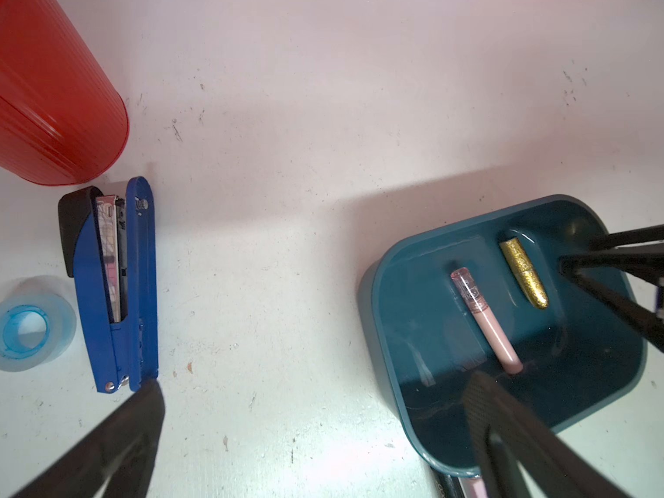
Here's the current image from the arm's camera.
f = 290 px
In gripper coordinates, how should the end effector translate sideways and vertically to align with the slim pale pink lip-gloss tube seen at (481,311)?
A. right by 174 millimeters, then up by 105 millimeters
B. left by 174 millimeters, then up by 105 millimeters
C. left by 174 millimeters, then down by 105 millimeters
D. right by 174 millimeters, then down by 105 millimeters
D
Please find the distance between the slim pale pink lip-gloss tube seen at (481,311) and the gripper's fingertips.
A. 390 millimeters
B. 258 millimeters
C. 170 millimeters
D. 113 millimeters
B
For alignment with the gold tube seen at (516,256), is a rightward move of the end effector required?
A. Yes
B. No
A
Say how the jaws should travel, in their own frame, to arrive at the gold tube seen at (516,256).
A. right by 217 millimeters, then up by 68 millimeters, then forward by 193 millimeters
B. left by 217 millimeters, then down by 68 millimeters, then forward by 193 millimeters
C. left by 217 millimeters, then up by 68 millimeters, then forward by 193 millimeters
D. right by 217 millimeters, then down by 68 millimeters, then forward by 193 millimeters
D
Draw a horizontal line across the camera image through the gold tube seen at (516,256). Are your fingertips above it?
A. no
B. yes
A
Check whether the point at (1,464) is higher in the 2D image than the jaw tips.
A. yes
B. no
B
